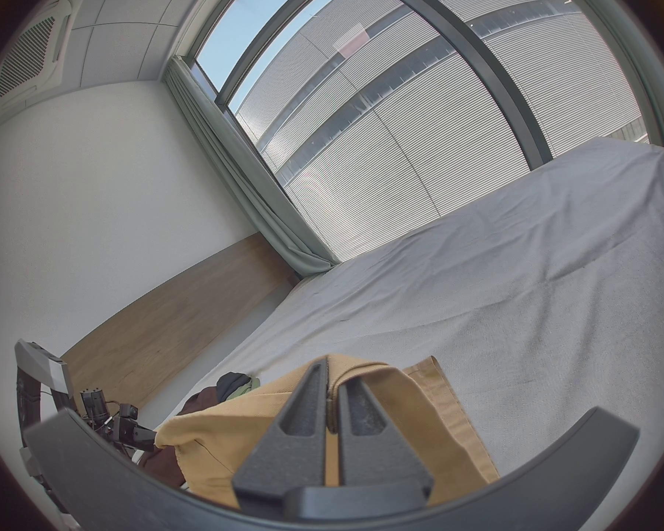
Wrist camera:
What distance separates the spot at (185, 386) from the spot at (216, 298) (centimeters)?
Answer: 47.8 cm
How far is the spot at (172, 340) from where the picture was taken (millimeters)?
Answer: 698 mm
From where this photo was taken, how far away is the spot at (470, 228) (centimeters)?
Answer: 53.0 cm
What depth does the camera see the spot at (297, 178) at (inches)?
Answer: 46.2 in
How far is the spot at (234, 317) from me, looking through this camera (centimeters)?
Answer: 97.2 cm
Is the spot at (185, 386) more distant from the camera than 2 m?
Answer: Nope
